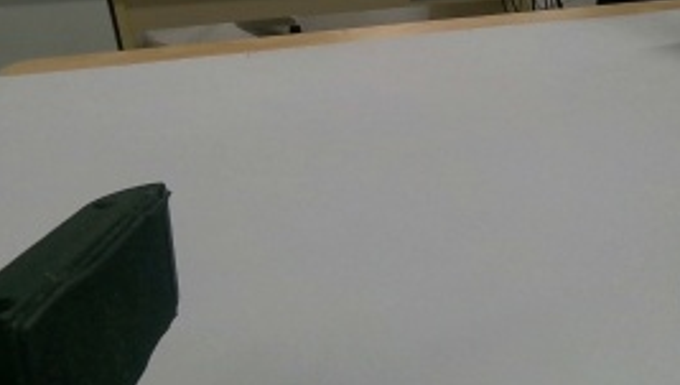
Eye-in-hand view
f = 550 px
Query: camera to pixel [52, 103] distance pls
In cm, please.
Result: About 38.1 centimeters
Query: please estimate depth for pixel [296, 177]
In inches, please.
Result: About 11.9 inches
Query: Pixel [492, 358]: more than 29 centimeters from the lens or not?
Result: No
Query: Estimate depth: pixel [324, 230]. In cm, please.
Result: About 26.4 centimeters
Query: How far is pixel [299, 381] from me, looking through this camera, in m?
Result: About 0.195 meters
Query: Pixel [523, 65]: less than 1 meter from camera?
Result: Yes
